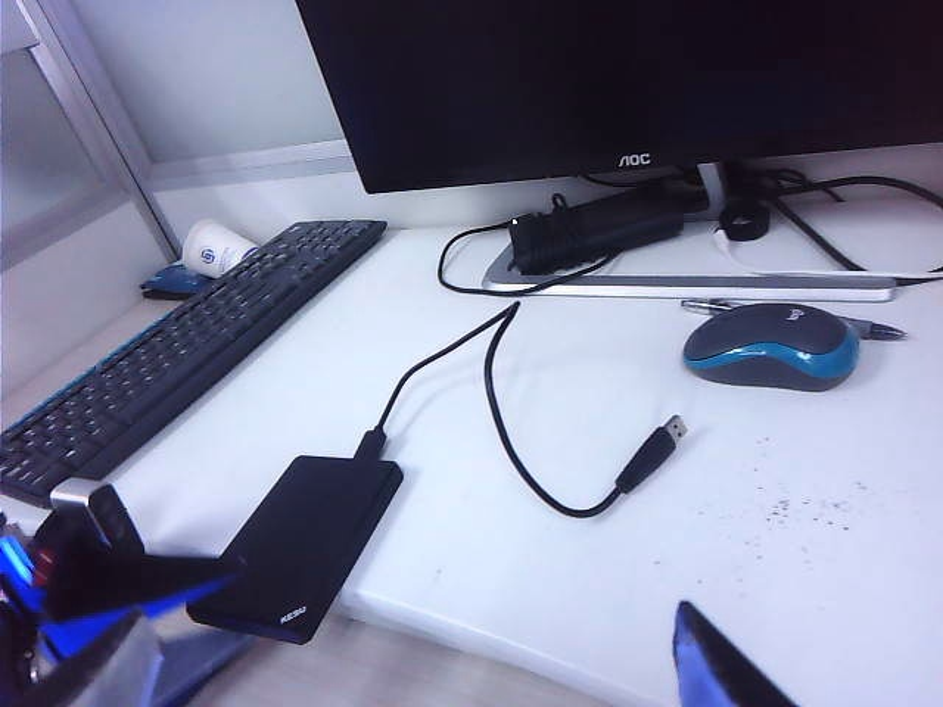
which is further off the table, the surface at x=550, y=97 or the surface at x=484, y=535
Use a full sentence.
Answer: The one that's higher is the surface at x=550, y=97.
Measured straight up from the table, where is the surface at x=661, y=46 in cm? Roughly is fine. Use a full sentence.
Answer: Relative to the table, the height of the surface at x=661, y=46 is 17 cm.
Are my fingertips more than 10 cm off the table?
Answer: Yes.
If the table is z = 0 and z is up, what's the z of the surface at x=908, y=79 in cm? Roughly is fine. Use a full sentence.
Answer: Relative to the table, the height of the surface at x=908, y=79 is 13 cm.
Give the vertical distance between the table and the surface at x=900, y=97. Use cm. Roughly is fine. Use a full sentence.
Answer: Measured up from the table, the surface at x=900, y=97 is at 12 cm.
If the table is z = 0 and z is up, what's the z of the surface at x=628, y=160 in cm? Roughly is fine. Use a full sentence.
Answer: Measured up from the table, the surface at x=628, y=160 is at 9 cm.
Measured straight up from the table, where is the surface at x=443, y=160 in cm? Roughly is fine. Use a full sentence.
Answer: Measured up from the table, the surface at x=443, y=160 is at 10 cm.
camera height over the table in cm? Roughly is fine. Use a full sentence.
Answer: The lens's height over the table is 28 cm.
